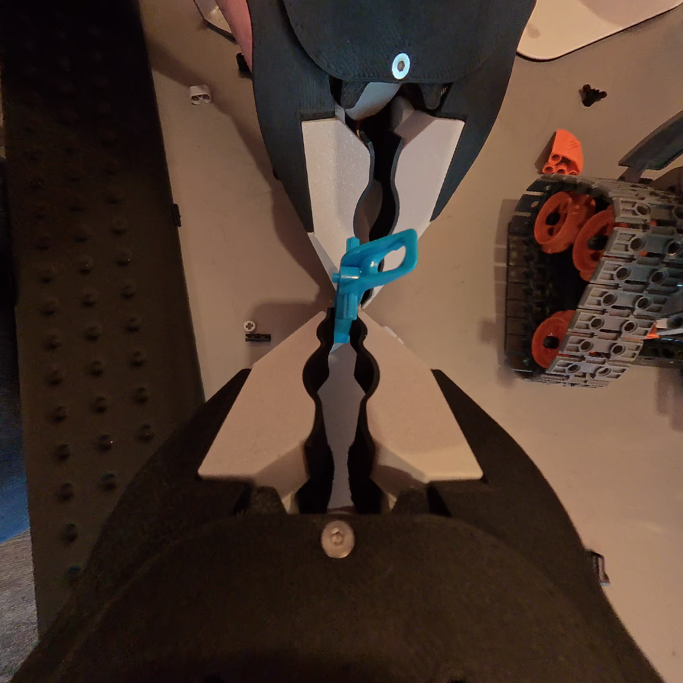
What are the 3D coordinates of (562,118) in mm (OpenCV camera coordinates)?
(170, -171, 220)

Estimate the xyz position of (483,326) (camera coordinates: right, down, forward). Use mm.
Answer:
(97, -10, 196)

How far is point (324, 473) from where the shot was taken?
0.591 feet

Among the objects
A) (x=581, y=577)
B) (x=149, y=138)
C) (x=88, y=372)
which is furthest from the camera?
(x=149, y=138)

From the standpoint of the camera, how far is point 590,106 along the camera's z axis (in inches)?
8.72

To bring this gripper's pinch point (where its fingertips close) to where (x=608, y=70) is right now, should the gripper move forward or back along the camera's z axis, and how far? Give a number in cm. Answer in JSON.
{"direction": "forward", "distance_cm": 7.4}

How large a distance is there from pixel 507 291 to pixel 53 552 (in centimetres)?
30.9

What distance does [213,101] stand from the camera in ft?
0.72

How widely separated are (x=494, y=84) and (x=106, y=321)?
22.4 centimetres

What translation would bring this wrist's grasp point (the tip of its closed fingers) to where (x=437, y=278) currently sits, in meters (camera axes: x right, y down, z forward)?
(0.067, -0.030, 0.048)

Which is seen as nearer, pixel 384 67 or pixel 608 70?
pixel 384 67

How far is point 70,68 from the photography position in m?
0.20

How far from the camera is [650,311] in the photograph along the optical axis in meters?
0.13

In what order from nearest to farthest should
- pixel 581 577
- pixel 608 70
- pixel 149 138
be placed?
pixel 581 577
pixel 149 138
pixel 608 70

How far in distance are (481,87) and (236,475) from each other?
14.7cm

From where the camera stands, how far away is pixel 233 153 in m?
0.21

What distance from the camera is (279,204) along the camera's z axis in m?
0.21

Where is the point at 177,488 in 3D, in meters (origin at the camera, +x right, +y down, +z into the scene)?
(-0.035, 0.031, 0.060)

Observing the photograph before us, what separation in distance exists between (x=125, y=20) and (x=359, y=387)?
1.061 ft

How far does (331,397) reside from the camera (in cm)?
18.8

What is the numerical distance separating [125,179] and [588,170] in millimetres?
328

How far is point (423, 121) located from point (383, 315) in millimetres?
109

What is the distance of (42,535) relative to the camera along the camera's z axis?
0.15 m

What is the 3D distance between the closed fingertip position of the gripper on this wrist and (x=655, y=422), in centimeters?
21.6

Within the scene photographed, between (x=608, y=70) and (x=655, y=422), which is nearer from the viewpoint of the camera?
(x=655, y=422)

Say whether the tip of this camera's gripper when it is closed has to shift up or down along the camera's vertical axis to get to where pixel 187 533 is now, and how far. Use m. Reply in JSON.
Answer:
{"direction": "down", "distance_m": 0.051}
